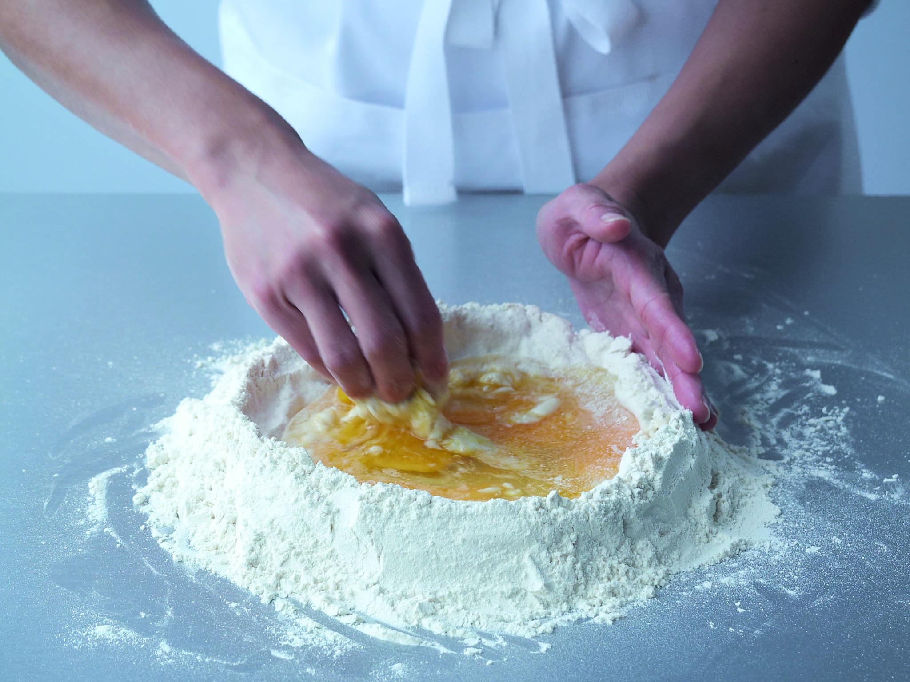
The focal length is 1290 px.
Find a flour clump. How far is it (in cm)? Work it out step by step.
Position in the image: (444, 536)
Opposite edges: (139, 495), (776, 508)
Size in pixels = sqrt((776 - 139)**2 + (508 - 495)**2) = 637 px
Real size ~ 33.0 cm
Distance = focal length * real size / size in pixels = 1290 * 33.0 / 637 = 66.8 cm
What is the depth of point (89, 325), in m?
0.925
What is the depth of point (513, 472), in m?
0.710
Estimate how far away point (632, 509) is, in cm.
66.6
